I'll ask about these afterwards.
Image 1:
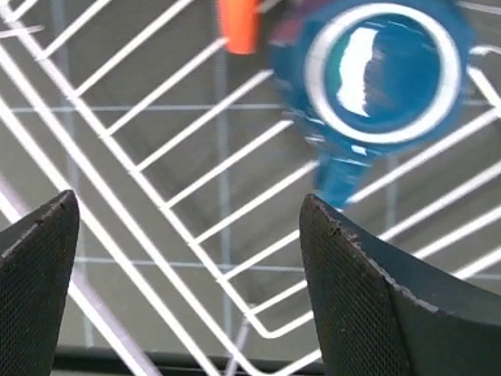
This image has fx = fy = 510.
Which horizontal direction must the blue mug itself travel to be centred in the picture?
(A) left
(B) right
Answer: (A)
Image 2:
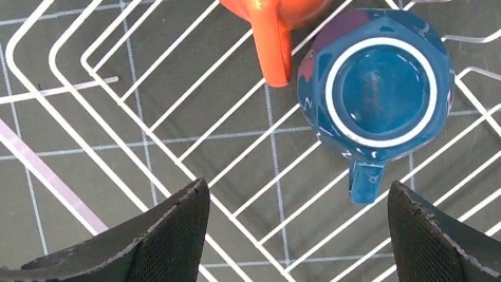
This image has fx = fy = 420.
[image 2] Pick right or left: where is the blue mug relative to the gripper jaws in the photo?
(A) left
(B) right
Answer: (B)
